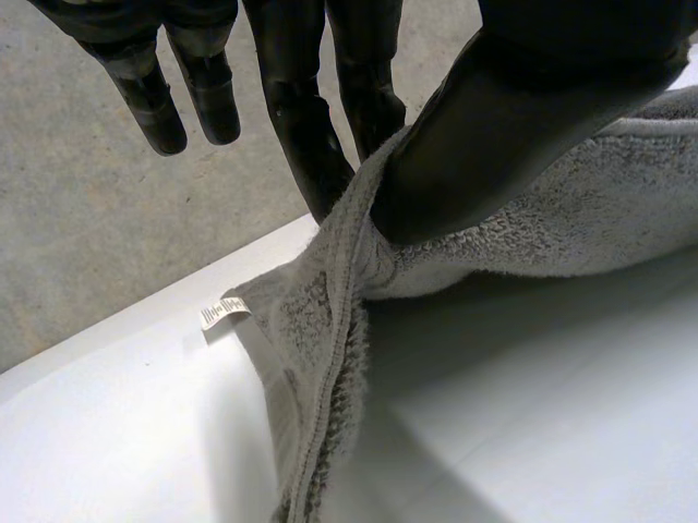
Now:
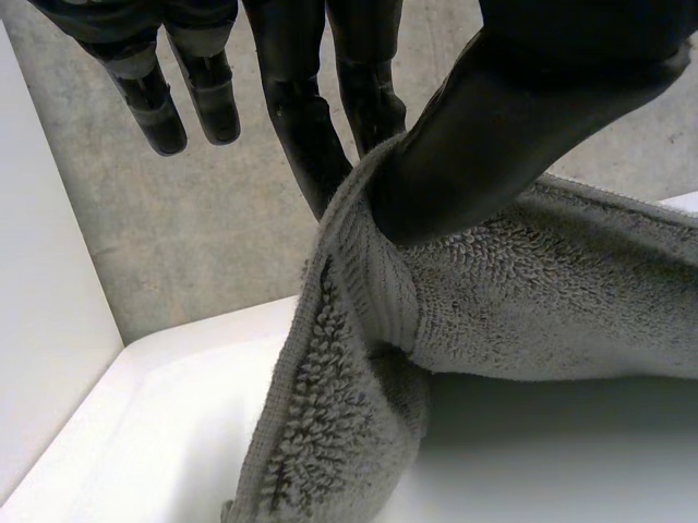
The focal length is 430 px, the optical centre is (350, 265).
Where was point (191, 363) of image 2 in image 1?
[36, 390]
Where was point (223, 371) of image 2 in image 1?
[70, 387]
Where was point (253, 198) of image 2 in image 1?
[83, 195]
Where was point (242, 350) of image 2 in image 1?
[94, 359]
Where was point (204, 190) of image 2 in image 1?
[19, 197]
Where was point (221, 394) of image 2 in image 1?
[65, 413]
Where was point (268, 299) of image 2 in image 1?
[137, 298]
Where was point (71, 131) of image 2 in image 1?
out of view
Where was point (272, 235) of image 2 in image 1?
[118, 230]
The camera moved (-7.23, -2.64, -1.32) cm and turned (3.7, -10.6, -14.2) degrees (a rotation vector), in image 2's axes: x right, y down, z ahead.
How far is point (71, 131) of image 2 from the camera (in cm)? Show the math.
Same point in image 1: out of view, so can't triangulate
Depth ≈ 57.9 cm
